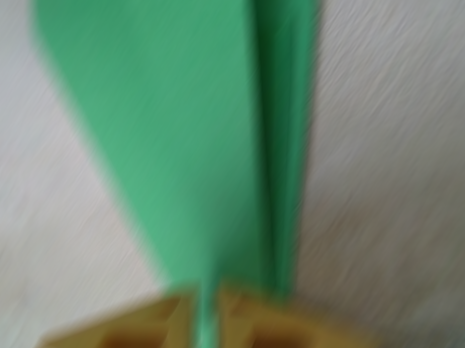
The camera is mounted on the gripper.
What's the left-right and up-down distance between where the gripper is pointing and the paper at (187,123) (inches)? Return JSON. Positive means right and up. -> {"right_in": -0.2, "up_in": 1.6}
